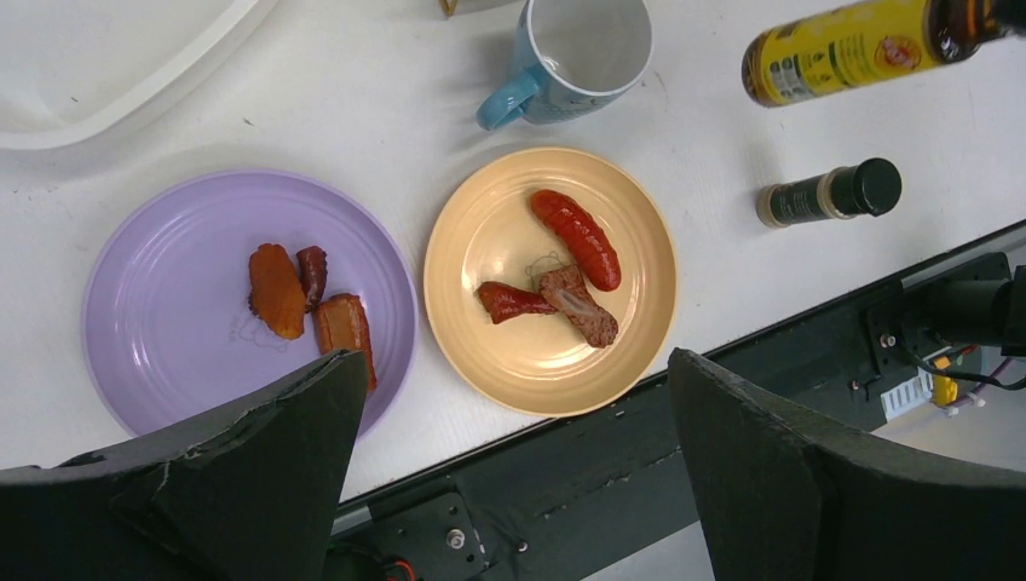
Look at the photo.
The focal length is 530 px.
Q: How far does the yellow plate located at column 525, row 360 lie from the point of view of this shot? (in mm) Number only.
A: 400
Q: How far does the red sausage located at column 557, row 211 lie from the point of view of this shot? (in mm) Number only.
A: 388
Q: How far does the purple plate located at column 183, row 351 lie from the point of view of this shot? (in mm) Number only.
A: 340
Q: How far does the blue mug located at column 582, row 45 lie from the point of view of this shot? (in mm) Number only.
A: 374
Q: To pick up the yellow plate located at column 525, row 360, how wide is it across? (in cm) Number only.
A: 19.6
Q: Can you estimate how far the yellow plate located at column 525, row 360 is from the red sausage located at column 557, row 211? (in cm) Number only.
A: 11.4
